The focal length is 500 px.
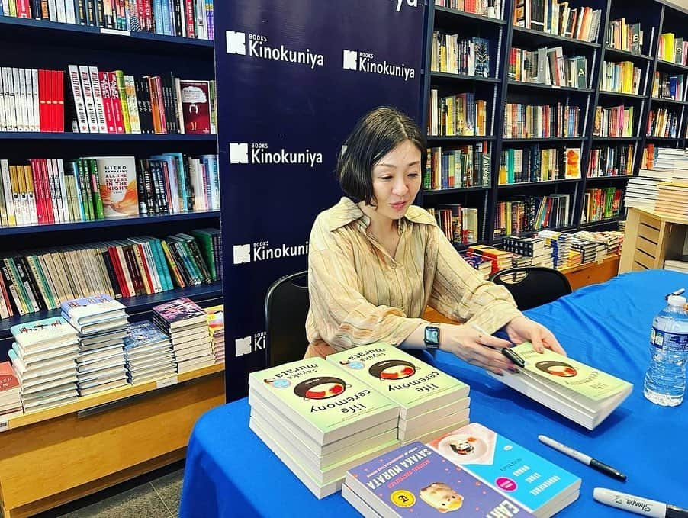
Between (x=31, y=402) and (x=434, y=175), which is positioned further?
(x=434, y=175)

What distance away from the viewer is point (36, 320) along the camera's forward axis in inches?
79.4

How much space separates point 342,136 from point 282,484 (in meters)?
1.71

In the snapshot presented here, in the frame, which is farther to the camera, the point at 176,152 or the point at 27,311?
the point at 176,152

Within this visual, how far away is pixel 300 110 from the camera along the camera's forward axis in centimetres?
209

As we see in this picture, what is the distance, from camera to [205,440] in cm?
94

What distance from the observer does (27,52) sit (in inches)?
81.7

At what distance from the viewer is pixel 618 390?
1.01 metres

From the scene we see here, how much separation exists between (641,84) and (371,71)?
11.7 ft

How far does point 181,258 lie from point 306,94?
98 centimetres

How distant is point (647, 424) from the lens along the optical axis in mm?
1021

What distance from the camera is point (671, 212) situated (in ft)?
10.2

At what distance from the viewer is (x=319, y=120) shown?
2156mm

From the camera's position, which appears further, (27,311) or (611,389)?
(27,311)

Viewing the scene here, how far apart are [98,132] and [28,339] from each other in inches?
34.2

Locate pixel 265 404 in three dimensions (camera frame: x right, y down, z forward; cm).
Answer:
(-14, 26, 91)

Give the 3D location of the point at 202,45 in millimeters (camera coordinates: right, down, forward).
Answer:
(-621, -938, 2217)

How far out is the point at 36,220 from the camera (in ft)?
6.60

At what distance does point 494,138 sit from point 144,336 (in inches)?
101

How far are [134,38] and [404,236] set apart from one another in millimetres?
1381

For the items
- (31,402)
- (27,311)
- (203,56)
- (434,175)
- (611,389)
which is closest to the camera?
(611,389)

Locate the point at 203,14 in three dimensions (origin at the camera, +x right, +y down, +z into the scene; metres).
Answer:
(-0.62, -1.07, 2.22)

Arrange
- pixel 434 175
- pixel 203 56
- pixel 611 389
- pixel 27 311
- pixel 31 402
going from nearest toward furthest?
pixel 611 389 → pixel 31 402 → pixel 27 311 → pixel 203 56 → pixel 434 175
